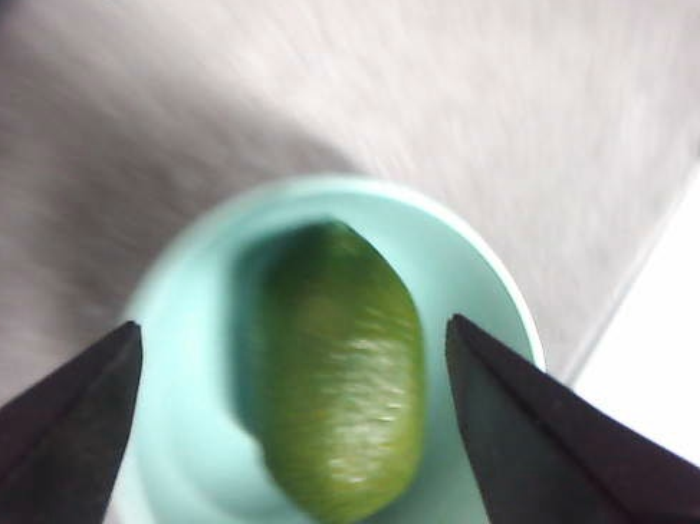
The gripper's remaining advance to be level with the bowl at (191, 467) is 0.054 meters.
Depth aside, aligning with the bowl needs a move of 0.033 meters to the left and 0.084 meters down.
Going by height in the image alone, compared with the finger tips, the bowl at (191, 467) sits lower.
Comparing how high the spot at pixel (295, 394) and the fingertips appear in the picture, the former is lower.
